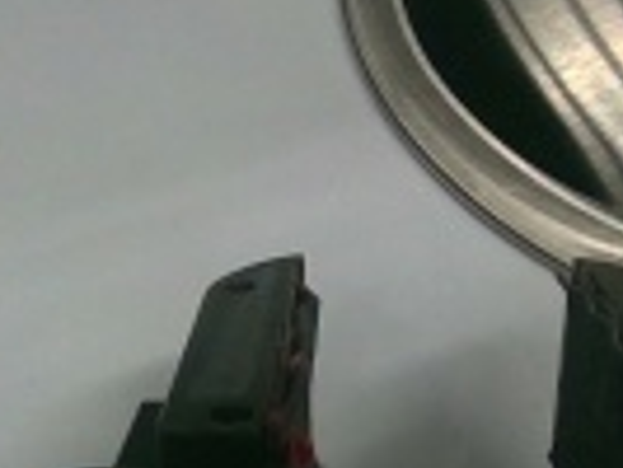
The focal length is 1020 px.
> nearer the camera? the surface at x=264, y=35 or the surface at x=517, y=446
surface at x=517, y=446
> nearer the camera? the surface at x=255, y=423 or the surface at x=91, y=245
surface at x=255, y=423
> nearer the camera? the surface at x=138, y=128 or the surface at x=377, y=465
surface at x=377, y=465
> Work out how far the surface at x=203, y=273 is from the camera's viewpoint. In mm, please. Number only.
135
